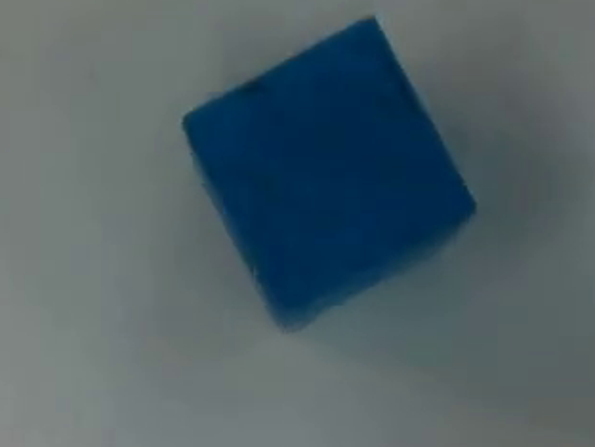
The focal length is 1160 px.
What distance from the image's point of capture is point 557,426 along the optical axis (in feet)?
0.977

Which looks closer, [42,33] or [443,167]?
[443,167]

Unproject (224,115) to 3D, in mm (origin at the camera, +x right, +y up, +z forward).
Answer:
(-16, 24, 258)

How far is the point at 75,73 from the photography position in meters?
0.314

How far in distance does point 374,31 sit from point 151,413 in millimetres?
111

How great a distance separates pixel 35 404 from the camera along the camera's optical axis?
0.969 ft

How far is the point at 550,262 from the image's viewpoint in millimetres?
307

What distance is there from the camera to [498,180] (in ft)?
1.019

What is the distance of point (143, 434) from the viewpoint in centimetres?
29.4

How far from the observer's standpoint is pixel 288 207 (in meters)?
0.255

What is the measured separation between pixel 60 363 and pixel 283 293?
77 millimetres

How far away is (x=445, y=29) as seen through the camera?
31.9 cm

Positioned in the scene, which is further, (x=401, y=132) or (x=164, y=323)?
(x=164, y=323)

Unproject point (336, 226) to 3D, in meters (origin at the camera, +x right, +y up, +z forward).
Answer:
(0.009, -0.001, 0.254)

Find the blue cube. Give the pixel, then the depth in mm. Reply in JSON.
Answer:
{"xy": [327, 195], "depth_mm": 255}

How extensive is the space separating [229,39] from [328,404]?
0.331ft

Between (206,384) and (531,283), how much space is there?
89 millimetres

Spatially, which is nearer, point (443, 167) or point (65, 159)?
point (443, 167)
